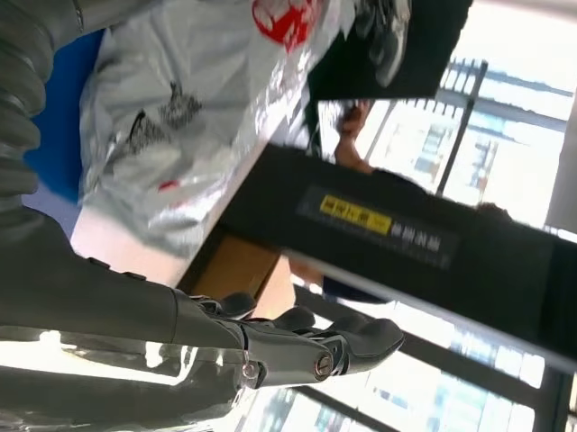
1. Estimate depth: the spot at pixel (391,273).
473 mm
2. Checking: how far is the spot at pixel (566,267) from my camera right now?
446 mm
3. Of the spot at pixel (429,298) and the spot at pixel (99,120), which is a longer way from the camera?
the spot at pixel (429,298)
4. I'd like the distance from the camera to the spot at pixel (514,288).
446 mm
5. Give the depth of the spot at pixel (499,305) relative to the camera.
441 mm
